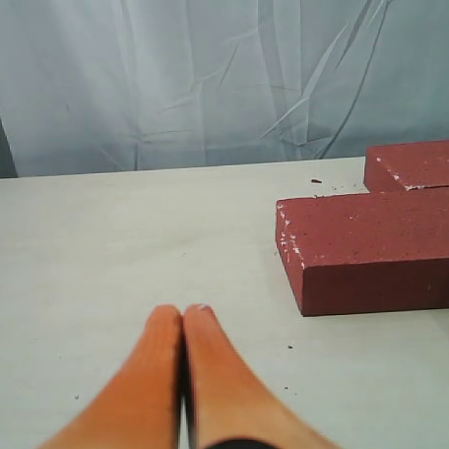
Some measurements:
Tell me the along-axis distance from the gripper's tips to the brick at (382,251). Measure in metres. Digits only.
0.246

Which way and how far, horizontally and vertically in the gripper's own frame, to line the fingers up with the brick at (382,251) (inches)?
right: 6.3; down: 3.5

